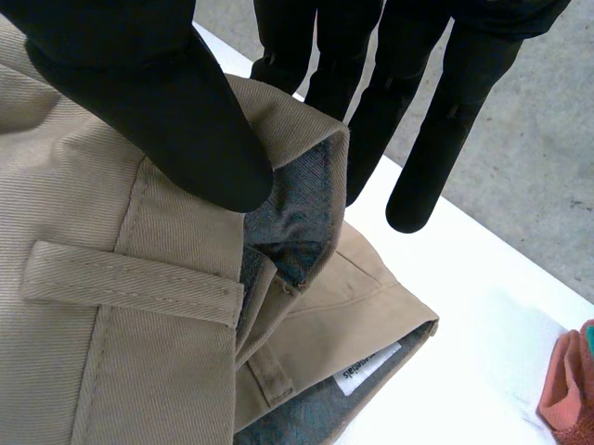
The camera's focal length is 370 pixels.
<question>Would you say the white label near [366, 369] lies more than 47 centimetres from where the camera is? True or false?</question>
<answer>false</answer>
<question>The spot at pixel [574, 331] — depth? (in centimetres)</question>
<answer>Roughly 39.6 centimetres.</answer>
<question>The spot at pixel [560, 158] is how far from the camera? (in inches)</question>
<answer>21.0 inches from the camera.</answer>
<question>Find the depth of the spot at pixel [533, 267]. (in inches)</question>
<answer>About 22.3 inches.</answer>
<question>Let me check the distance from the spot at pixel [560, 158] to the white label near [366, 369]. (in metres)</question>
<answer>~0.495 metres</answer>
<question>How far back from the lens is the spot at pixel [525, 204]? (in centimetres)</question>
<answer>57.1 centimetres from the camera.</answer>
